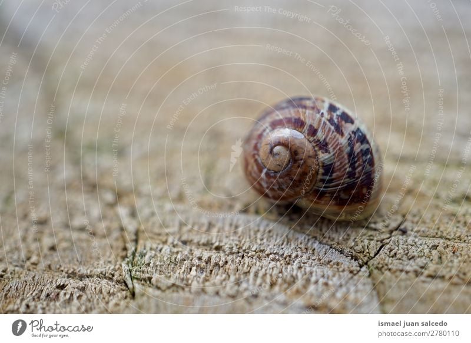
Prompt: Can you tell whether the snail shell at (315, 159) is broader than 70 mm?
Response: No

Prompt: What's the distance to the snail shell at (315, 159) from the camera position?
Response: Measured from the camera, the snail shell at (315, 159) is 4.2 in away.

